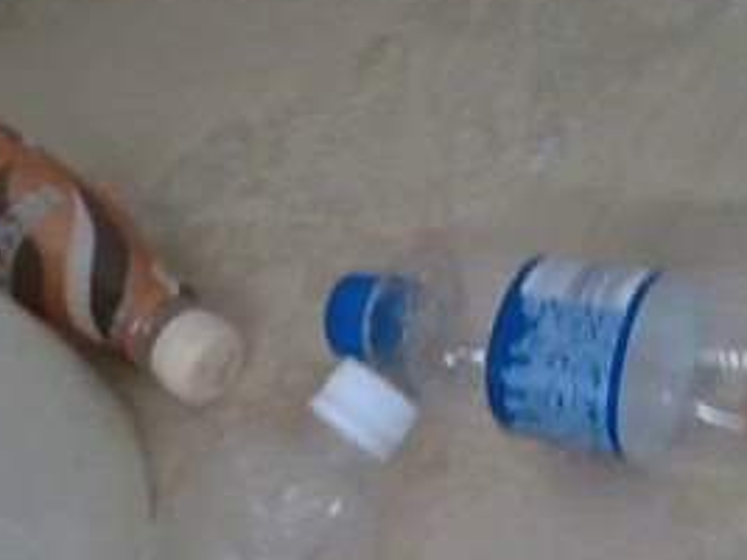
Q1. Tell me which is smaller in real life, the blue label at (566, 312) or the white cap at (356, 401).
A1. the white cap

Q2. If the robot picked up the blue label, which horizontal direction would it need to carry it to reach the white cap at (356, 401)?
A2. left

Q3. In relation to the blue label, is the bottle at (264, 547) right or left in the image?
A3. left

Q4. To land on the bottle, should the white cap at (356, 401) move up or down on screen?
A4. down

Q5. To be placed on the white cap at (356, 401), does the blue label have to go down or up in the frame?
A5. down

